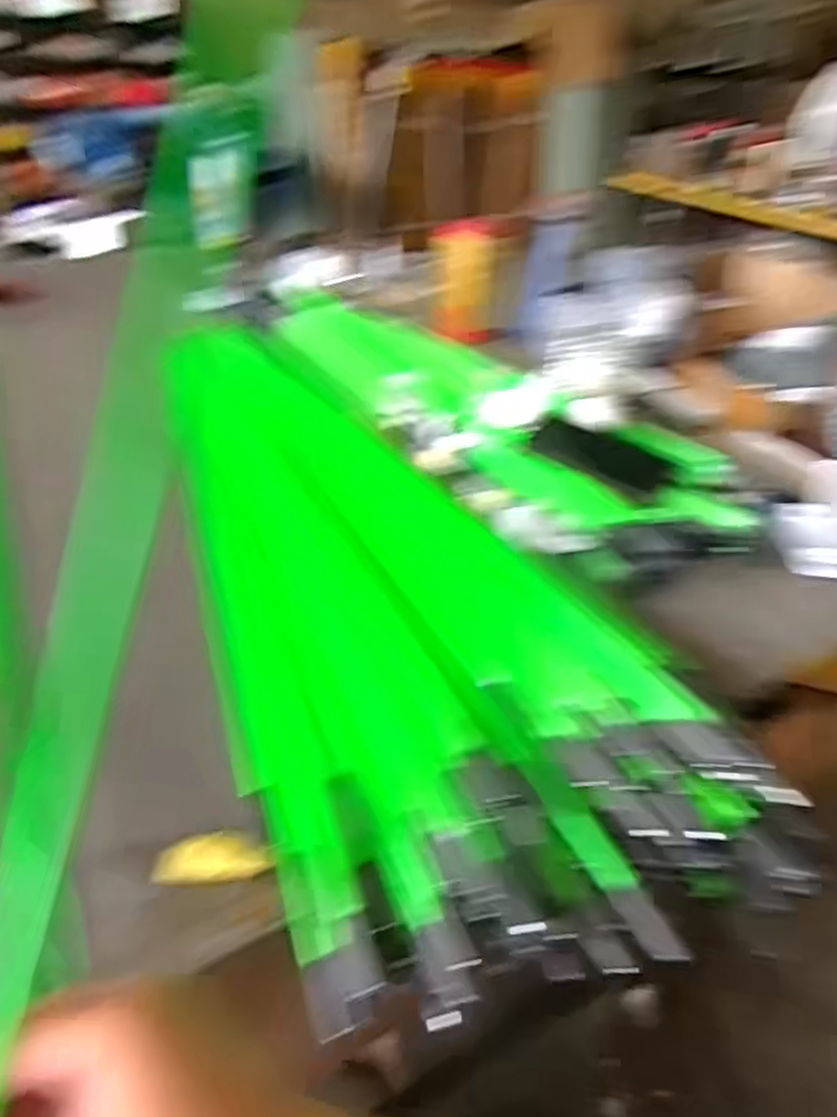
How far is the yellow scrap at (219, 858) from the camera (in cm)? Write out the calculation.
Opposite edges: (151, 875), (274, 863)
Actual size ~ 7.3 cm
Size in pixels = sqrt((274 - 151)**2 + (875 - 863)**2) = 124 px
Focal length ~ 720 px
Depth = focal length * actual size / size in pixels = 720 * 7.3 / 124 = 42.4 cm
